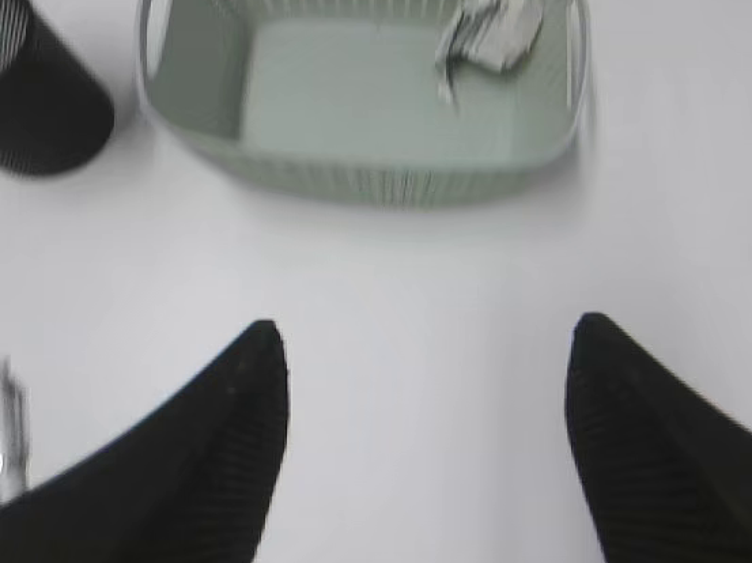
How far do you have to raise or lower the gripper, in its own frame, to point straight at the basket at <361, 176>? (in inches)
down 1.2 inches
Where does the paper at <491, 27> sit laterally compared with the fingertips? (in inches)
right 1.5 inches
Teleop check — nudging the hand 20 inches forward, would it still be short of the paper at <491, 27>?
no
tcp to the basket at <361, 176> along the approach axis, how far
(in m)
0.194 metres
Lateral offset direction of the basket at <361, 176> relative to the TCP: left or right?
left
